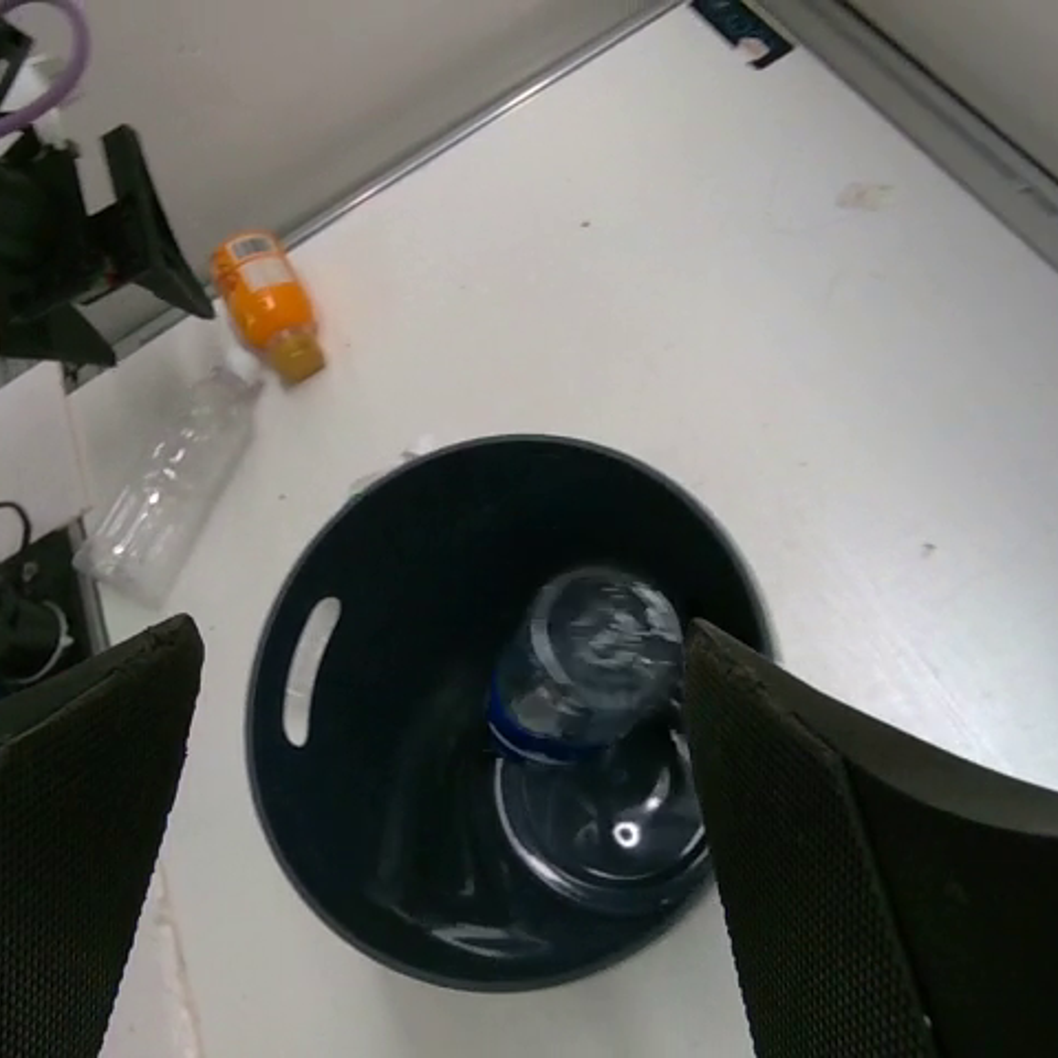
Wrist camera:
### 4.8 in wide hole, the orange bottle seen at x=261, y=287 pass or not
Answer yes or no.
Yes.

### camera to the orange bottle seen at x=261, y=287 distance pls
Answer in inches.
~26.7 in.

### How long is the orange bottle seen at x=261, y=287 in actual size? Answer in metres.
~0.128 m.

